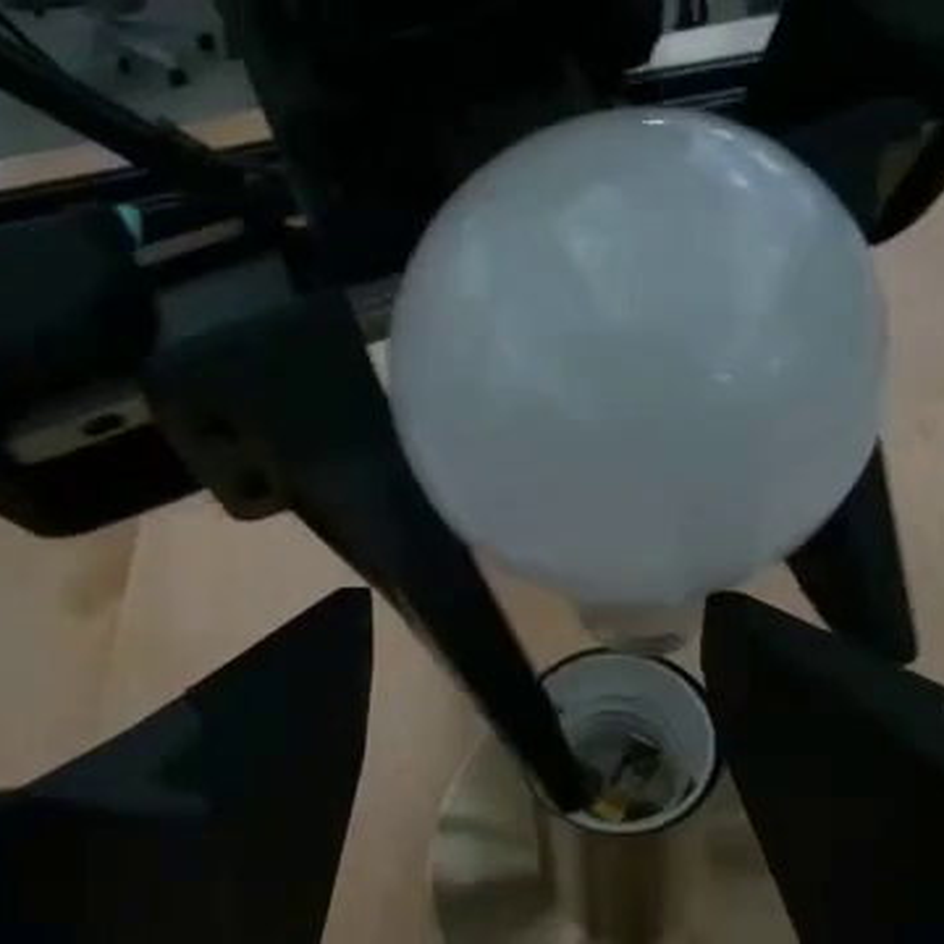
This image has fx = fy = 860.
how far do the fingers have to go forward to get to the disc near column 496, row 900 I'd say 2.9 inches.
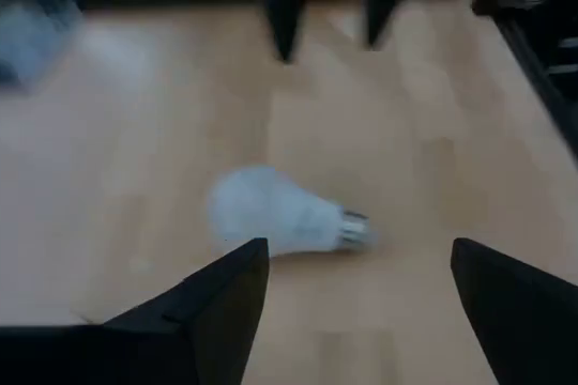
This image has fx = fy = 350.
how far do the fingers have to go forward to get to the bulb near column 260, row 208 I'd say 3.7 inches.
